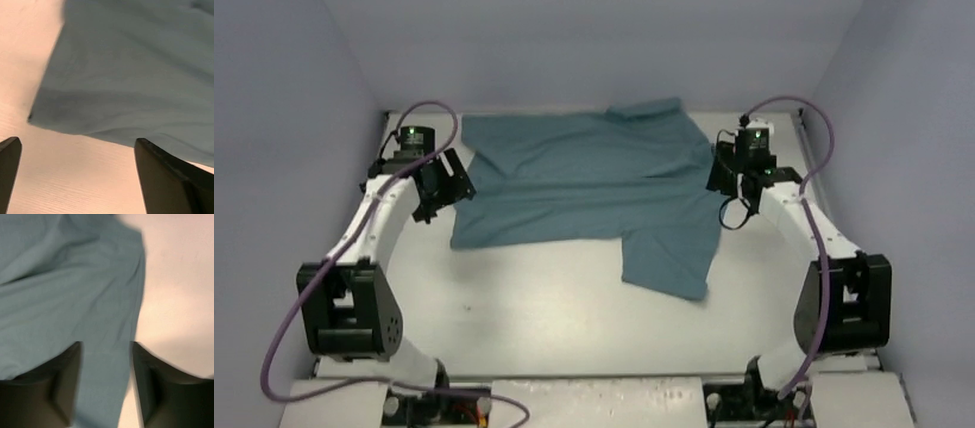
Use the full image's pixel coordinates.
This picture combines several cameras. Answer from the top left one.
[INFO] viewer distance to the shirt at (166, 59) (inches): 10.9
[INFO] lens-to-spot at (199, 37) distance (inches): 11.1
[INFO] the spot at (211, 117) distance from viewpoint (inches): 12.6
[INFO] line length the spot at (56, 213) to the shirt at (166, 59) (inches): 9.5
